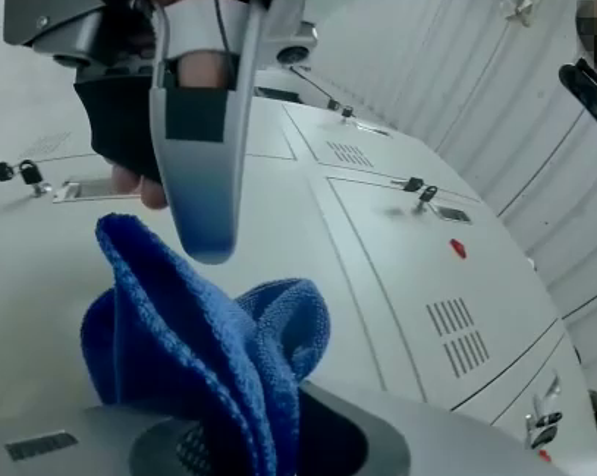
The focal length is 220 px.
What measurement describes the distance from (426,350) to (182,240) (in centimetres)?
17.9

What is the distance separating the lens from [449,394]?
4.88 inches

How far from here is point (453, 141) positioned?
5.066ft

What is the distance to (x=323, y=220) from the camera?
208mm

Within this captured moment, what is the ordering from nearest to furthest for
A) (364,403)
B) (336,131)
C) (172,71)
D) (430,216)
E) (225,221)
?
(172,71) < (225,221) < (364,403) < (430,216) < (336,131)

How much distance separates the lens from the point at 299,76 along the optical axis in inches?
138.06

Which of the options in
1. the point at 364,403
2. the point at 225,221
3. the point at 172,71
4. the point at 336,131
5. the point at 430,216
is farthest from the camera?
the point at 336,131

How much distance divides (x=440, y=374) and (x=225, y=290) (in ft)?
0.550

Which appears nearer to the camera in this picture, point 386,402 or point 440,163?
point 386,402

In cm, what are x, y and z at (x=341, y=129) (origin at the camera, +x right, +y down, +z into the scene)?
(8.8, -22.0, 43.1)

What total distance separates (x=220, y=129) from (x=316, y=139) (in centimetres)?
31.3

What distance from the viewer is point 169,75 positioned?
0.057m

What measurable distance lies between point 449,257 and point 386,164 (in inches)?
7.73

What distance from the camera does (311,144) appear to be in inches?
13.00

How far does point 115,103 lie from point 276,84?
14.232ft

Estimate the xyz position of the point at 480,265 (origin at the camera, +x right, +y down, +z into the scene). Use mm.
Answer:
(245, 32, 255)

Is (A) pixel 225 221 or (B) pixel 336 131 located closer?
(A) pixel 225 221

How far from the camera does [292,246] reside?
0.173 meters

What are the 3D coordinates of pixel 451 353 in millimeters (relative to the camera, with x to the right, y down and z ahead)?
(127, 90, 149)

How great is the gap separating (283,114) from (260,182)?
0.825ft

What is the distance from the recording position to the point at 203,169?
0.234 feet

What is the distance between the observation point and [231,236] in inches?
3.59

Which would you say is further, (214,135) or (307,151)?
(307,151)
